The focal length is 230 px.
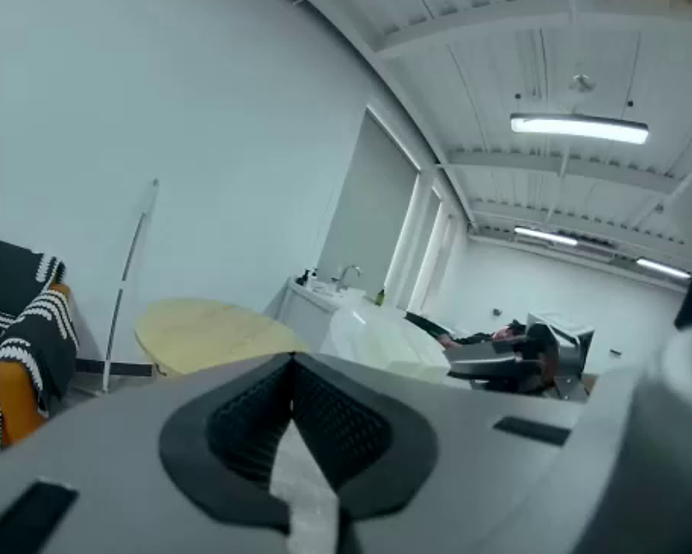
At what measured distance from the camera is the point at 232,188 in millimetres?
1096

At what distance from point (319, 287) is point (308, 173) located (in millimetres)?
844

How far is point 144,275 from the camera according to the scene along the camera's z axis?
87.0 cm

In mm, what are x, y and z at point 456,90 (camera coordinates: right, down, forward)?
(1167, -1730, 1764)

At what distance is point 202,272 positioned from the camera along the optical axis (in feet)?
3.635

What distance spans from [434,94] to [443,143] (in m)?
0.920

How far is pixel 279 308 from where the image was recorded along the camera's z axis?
161.6 centimetres

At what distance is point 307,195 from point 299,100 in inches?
25.74

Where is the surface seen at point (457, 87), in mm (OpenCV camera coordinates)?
(1165, -1727, 1719)

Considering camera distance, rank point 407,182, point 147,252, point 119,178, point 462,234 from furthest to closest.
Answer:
1. point 462,234
2. point 407,182
3. point 147,252
4. point 119,178

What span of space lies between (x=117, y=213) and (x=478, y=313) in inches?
236.58

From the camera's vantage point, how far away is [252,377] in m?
0.084

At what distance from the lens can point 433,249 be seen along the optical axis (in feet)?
12.995

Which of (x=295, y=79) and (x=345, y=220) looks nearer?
(x=295, y=79)

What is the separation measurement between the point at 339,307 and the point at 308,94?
142.6cm

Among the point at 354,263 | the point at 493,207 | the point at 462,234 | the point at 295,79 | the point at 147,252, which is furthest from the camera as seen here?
the point at 462,234

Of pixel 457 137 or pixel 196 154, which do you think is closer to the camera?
pixel 196 154

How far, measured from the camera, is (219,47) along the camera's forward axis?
737 mm

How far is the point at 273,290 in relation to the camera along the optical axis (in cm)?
153.0

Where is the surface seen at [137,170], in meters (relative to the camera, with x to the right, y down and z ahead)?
(-0.936, -0.470, 0.697)

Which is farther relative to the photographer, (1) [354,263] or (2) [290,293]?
(1) [354,263]

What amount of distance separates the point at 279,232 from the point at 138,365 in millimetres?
1201

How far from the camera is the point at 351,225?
2.166 m
